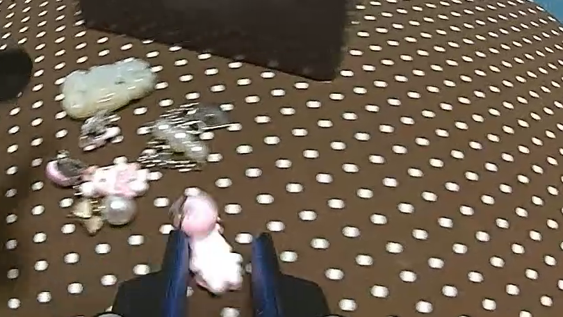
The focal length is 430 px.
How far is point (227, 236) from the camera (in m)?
0.143
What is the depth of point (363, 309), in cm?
12.3
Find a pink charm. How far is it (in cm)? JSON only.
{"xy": [216, 267], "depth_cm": 13.0}
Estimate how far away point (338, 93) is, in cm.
18.6
